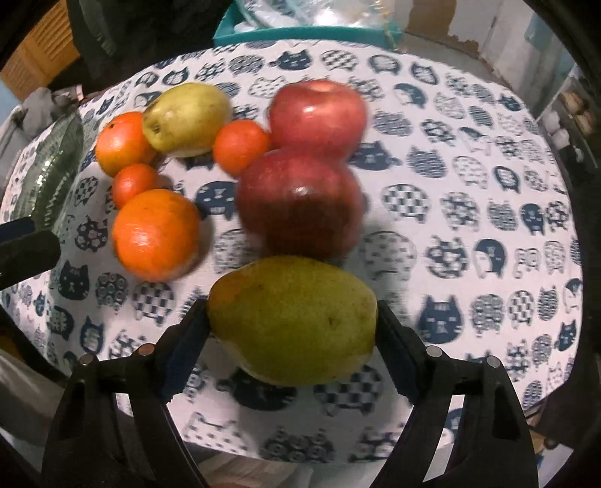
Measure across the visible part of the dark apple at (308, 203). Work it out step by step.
Actual size ≈ 6.8 cm
Edge pixels: (235, 195), (363, 209)
Apparent size = √((363 - 235)² + (209 - 195)²) = 129 px
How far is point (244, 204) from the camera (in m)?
0.12
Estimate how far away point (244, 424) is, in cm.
10.2
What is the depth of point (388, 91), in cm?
19.2
